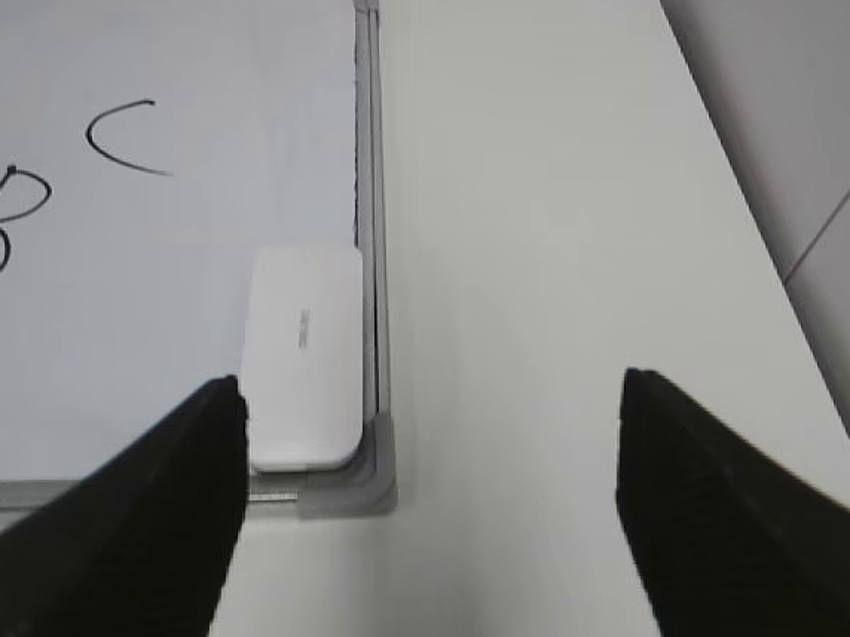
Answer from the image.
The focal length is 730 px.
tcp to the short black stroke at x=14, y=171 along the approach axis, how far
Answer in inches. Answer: 13.9 in
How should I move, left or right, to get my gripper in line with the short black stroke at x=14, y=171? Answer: left
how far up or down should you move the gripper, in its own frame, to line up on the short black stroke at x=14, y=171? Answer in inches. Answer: down by 2.4 in
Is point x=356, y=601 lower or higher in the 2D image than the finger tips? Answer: lower
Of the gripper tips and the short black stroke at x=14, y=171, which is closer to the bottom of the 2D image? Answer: the gripper tips
